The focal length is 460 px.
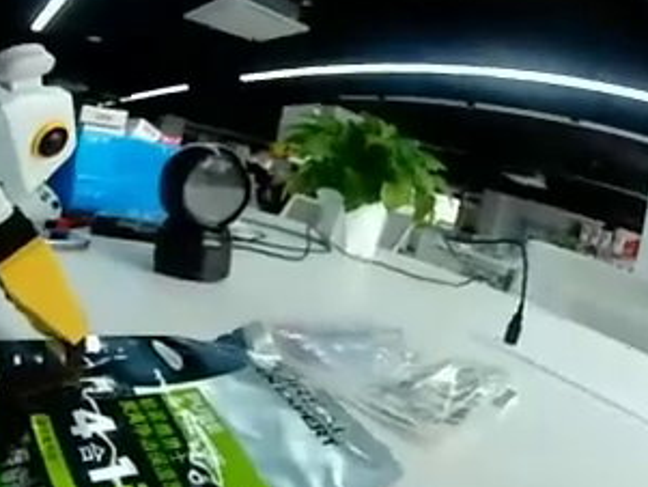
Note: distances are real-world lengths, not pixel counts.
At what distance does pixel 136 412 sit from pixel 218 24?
471.3 centimetres

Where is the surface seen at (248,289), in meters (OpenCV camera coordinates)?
(-0.075, 0.046, 0.452)

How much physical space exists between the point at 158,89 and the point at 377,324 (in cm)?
583.2

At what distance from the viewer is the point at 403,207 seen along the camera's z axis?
37.64 inches

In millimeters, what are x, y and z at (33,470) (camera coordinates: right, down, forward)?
(-89, 68, 107)

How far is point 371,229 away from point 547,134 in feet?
15.815

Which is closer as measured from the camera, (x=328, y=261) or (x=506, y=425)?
(x=506, y=425)

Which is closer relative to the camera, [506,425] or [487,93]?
[506,425]

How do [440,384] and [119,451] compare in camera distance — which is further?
[440,384]

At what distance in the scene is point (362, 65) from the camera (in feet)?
14.842

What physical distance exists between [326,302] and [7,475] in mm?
385

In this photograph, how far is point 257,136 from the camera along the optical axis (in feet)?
18.310

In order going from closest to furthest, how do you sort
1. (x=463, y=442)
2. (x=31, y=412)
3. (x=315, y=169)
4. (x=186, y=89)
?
(x=31, y=412) → (x=463, y=442) → (x=315, y=169) → (x=186, y=89)

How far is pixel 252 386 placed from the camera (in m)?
0.197

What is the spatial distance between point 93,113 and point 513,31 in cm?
361.6

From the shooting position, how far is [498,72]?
3802mm

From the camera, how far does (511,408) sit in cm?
30.0

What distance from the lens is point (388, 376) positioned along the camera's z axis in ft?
0.994

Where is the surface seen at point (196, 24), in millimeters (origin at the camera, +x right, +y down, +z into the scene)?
(-1255, -2450, 4469)

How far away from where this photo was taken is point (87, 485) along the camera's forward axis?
112 mm

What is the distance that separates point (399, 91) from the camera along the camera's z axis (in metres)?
5.172

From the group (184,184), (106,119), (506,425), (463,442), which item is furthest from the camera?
(106,119)

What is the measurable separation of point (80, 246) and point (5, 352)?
338mm
